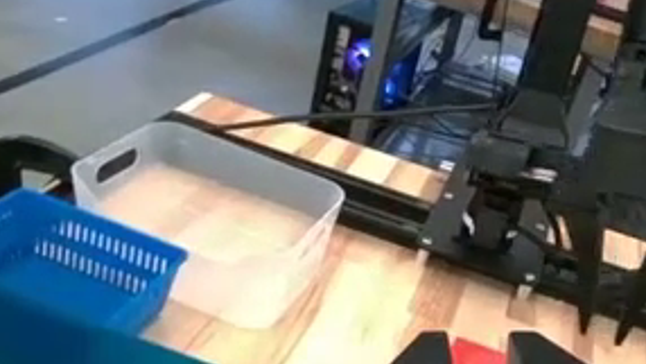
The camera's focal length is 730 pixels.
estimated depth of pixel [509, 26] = 187 centimeters
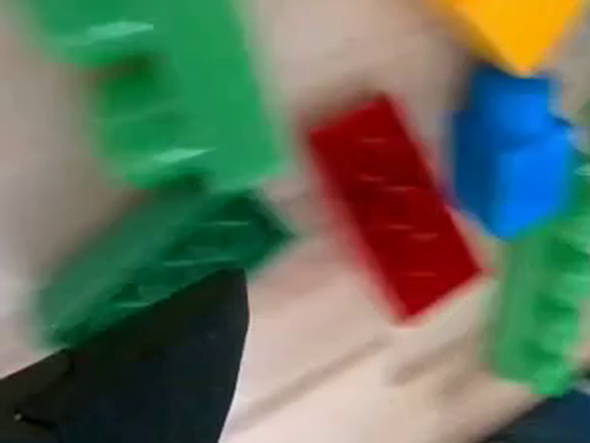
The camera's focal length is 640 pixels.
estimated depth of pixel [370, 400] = 30 centimeters
